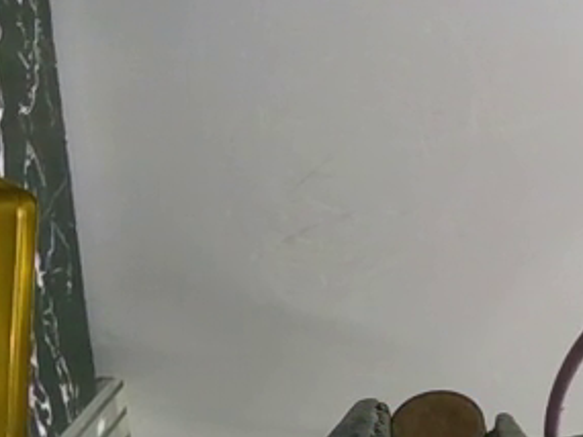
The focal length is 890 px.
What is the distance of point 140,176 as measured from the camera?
0.81m

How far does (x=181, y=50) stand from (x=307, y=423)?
360 mm

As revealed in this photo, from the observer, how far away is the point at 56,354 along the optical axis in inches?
29.77

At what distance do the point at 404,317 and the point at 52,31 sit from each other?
380 mm

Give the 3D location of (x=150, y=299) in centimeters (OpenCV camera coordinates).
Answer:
(-12.6, 7.6, 84.3)

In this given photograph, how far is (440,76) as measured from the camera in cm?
75.4

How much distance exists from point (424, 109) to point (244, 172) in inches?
6.54

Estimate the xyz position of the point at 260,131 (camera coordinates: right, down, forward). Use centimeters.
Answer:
(-2.3, -7.3, 78.8)

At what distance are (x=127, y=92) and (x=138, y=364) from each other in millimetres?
252

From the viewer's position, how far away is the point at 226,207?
0.81m

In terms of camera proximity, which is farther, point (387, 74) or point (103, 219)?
point (103, 219)

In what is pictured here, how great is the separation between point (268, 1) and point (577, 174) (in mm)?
298

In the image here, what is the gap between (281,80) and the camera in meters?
0.78

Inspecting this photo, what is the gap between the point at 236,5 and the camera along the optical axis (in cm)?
76.6

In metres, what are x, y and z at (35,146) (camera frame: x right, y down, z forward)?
(-0.191, -0.053, 0.733)

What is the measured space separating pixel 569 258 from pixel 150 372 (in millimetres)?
408

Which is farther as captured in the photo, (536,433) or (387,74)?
(536,433)

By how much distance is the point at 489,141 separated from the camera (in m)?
0.76

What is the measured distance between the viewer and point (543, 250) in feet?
2.54

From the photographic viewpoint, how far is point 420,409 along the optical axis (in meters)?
0.13
